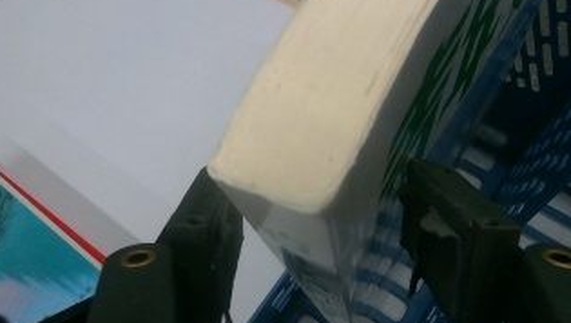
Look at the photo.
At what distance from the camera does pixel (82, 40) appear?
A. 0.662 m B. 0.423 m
B.
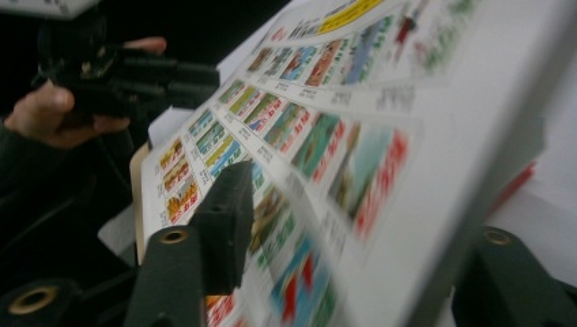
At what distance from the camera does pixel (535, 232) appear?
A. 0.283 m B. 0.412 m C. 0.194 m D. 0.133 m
D.
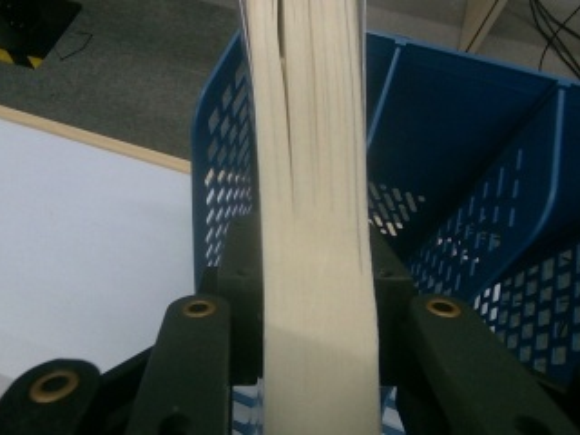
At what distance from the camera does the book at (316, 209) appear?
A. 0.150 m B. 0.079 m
B.
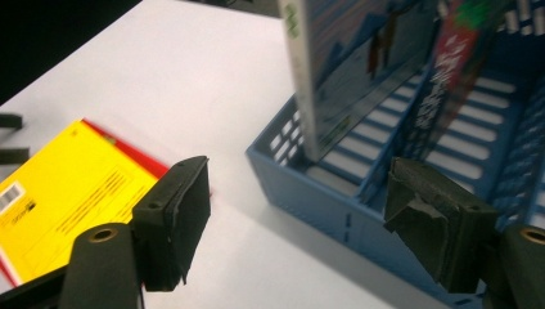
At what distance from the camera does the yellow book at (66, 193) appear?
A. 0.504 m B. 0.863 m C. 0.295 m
C.
